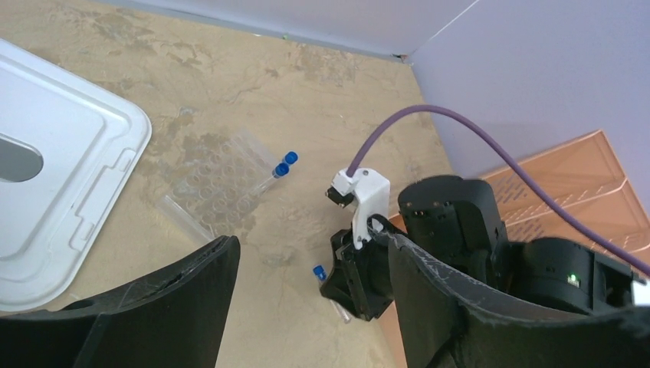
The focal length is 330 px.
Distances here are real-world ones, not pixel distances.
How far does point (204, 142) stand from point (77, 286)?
0.640 feet

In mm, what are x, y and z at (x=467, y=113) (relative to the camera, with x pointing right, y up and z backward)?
(302, 162, -718)

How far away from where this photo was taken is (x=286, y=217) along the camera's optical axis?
1.427ft

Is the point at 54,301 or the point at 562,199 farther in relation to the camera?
the point at 562,199

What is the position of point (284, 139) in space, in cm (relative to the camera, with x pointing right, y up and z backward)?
(-6.6, 7.0, -47.9)

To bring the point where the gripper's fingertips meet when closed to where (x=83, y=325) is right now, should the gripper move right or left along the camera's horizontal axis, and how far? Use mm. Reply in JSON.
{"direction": "left", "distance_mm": 33}

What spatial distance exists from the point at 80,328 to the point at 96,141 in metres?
0.331

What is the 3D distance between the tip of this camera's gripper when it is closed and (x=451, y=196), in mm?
138

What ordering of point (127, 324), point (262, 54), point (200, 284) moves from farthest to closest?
point (262, 54), point (200, 284), point (127, 324)

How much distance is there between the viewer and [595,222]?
51.3cm

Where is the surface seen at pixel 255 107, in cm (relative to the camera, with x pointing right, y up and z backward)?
(-10.5, 11.2, -46.5)

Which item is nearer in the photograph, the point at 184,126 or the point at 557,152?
the point at 184,126

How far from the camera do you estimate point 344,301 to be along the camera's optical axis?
15.28 inches

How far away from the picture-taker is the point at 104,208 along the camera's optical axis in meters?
0.305

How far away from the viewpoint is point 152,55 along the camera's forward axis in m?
0.398

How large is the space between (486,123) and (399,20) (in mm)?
276

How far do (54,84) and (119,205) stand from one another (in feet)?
0.429

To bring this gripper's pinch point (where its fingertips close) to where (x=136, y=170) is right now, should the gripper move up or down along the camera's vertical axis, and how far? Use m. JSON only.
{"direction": "up", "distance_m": 0.042}

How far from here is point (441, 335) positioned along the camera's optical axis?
8.2 cm

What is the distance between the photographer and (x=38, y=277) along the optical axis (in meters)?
0.261

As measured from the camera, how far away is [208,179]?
388 millimetres

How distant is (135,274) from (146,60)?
0.250 metres

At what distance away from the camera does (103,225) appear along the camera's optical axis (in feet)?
1.018

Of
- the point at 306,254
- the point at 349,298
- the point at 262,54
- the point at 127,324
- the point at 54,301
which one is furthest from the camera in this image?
the point at 262,54

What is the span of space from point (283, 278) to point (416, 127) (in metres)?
0.454

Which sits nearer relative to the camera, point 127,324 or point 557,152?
point 127,324

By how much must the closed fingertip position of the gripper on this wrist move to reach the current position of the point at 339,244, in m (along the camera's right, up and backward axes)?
(0.017, -0.033, -0.186)
